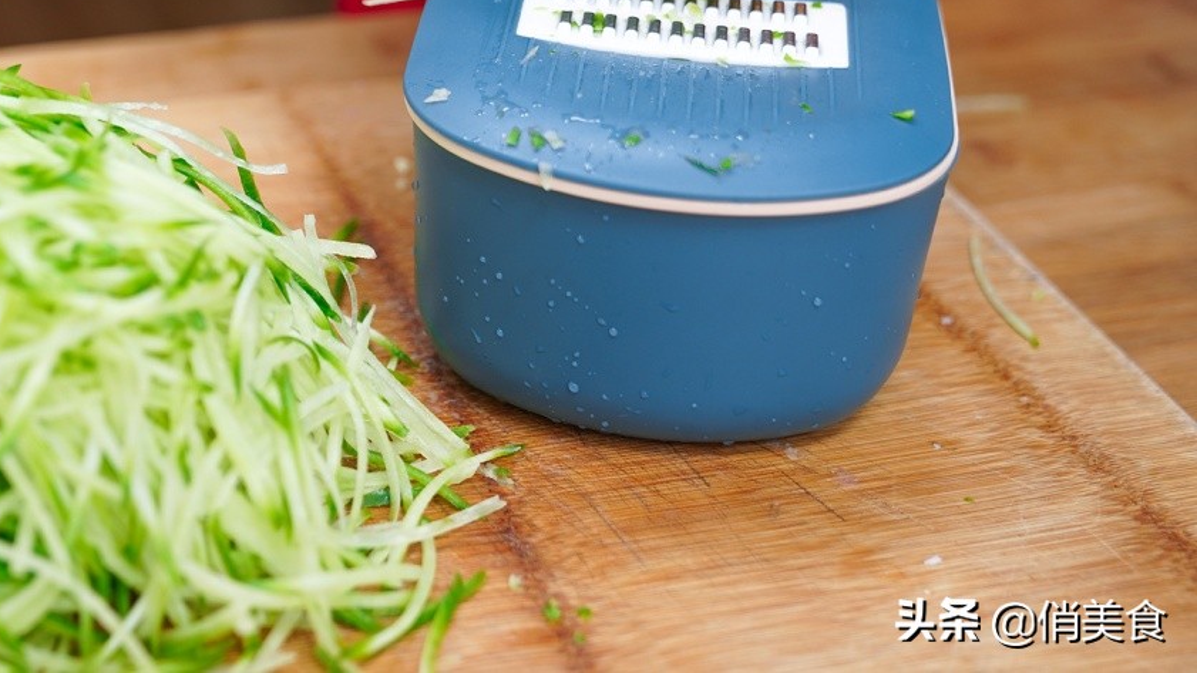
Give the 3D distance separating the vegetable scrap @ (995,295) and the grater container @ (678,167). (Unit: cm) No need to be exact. 14
